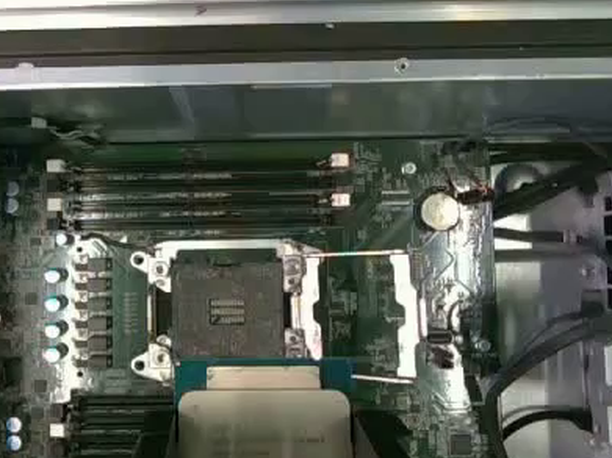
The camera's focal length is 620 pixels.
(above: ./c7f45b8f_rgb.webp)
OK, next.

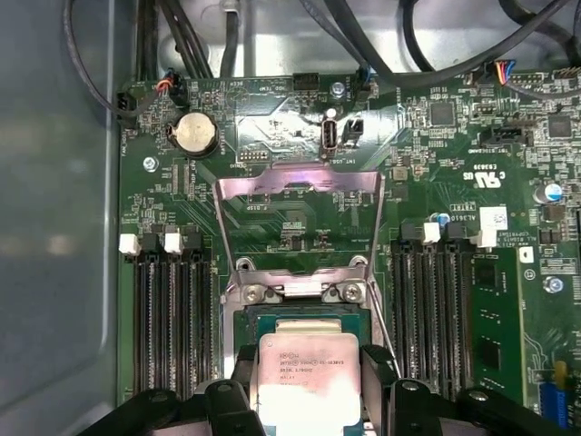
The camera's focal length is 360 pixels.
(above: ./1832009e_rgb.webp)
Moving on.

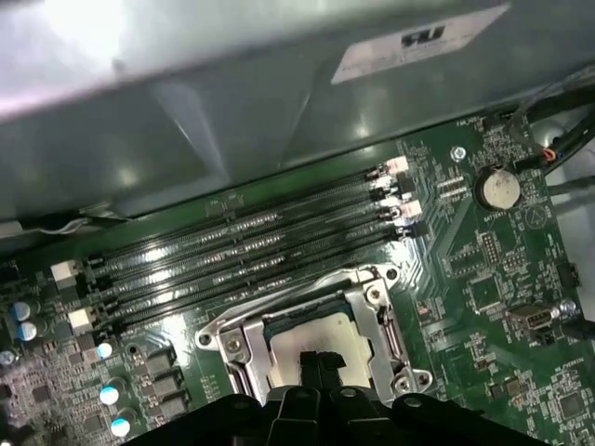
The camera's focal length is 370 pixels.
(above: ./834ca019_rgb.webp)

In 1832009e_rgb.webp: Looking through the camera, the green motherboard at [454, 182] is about 18cm away.
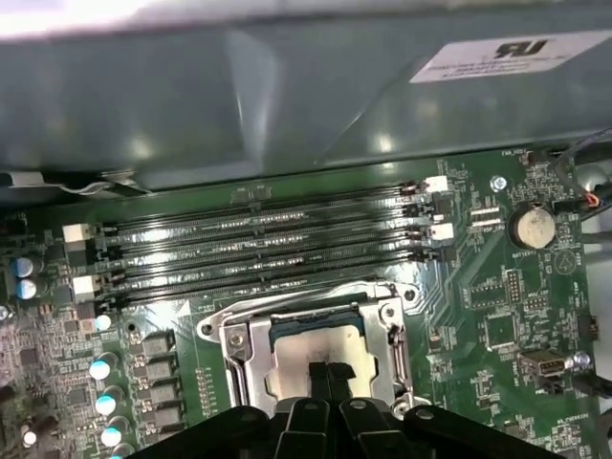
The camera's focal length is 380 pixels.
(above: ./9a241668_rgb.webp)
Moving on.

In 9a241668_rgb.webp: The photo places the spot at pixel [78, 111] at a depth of 7cm.
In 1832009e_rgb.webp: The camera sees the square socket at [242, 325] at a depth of 17cm.
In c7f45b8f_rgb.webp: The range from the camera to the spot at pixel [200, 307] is 32cm.
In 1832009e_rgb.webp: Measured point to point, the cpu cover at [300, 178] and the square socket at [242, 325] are 8cm apart.
